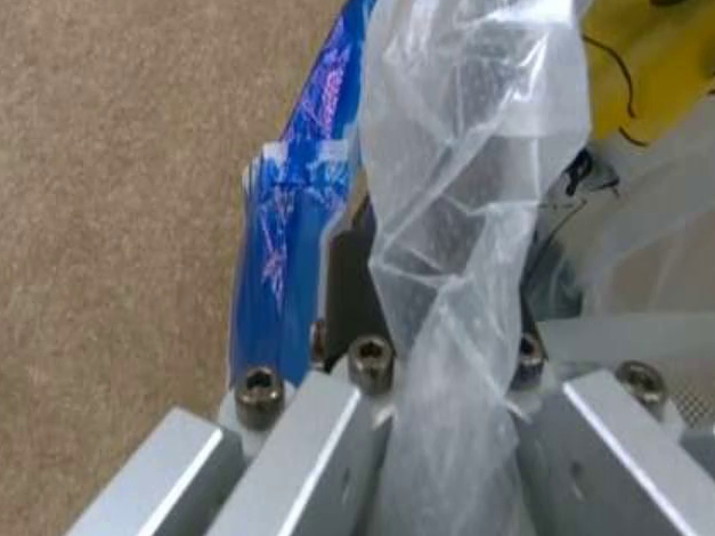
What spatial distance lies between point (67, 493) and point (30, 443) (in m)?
0.032

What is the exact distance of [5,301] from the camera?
344 mm

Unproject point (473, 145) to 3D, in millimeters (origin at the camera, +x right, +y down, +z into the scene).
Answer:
(20, -16, 95)

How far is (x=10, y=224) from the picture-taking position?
354 millimetres

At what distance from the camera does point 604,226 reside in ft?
0.870

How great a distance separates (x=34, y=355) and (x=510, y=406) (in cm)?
33.5

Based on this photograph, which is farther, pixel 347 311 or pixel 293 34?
pixel 293 34

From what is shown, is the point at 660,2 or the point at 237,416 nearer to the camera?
the point at 237,416

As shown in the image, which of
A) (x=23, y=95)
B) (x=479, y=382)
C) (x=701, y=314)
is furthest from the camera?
(x=23, y=95)

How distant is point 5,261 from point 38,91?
0.093m

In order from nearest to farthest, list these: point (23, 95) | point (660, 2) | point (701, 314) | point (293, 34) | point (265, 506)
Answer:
1. point (265, 506)
2. point (660, 2)
3. point (701, 314)
4. point (23, 95)
5. point (293, 34)

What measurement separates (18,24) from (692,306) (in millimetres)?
440

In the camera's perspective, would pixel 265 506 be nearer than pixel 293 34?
Yes

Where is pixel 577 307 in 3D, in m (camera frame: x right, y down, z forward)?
(0.116, 0.015, 0.293)

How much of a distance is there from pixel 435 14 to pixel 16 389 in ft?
1.109

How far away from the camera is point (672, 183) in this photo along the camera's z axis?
0.237 meters

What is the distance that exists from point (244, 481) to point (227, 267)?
0.314 m

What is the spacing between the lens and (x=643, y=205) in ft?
0.818

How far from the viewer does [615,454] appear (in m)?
0.076

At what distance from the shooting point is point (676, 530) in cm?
6.6

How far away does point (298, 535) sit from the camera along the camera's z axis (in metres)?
0.071

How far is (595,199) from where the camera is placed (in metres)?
0.257

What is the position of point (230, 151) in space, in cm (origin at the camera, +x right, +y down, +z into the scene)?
(-9.2, -6.4, 39.5)
